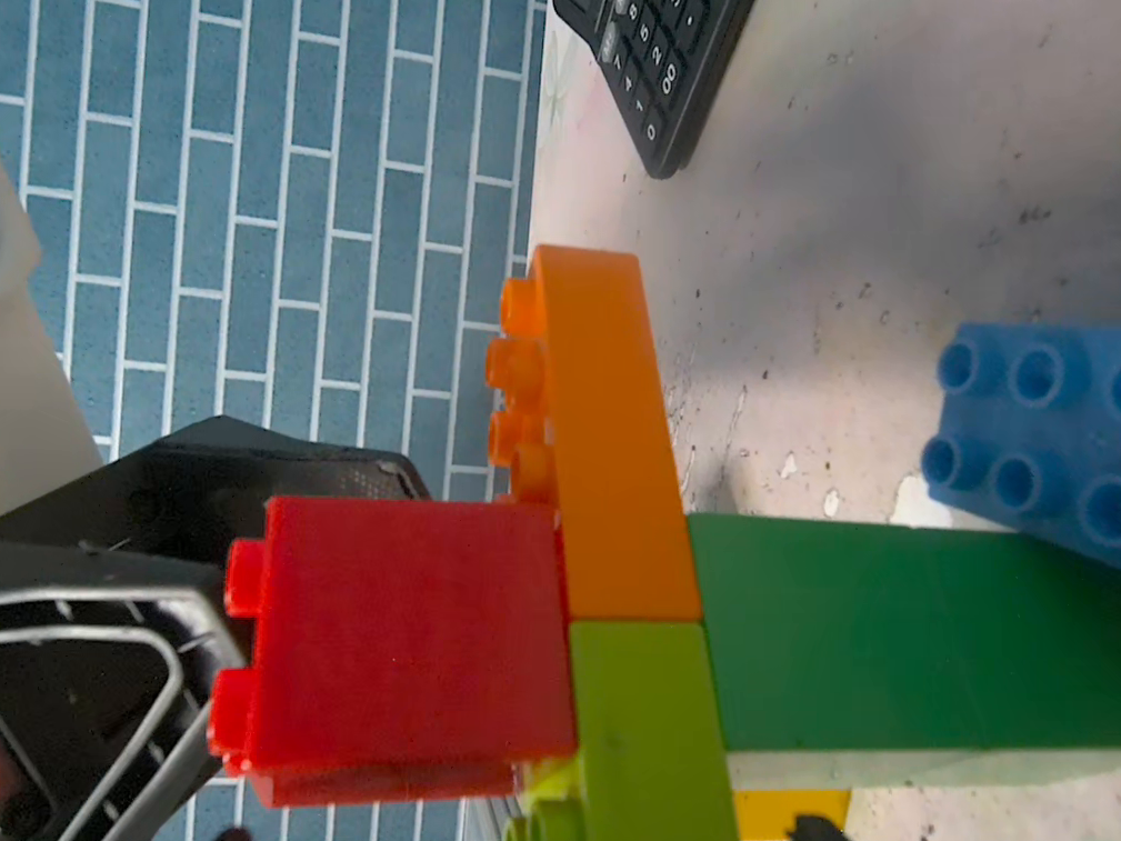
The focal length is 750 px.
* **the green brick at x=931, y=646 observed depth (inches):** 4.3
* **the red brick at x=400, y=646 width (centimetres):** 3.9
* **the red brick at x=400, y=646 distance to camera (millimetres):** 94
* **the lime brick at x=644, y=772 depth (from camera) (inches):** 3.6
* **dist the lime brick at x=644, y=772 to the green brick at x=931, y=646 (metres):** 0.049
